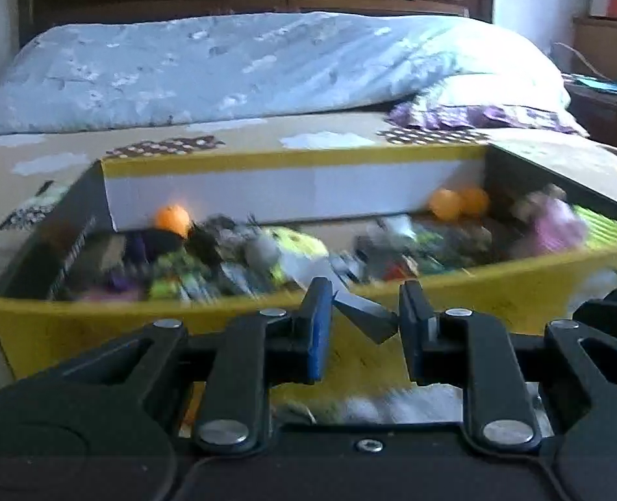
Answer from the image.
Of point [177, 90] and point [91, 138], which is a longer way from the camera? point [177, 90]
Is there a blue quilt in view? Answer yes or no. yes
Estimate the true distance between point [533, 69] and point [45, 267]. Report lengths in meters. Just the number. 1.438
